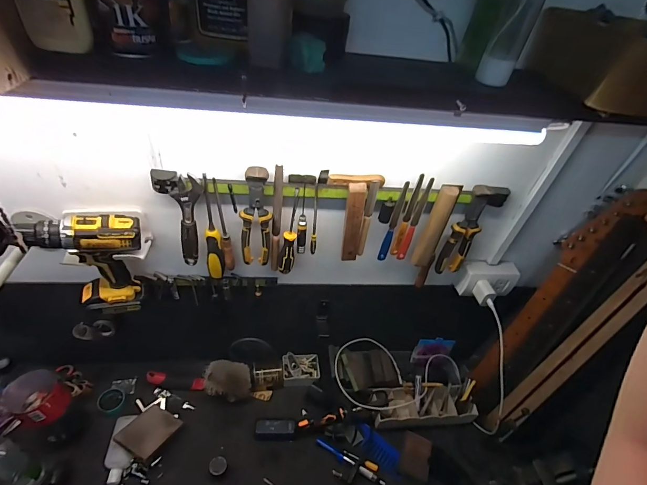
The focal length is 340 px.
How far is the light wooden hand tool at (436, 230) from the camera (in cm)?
67.3
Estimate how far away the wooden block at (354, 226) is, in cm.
65.6
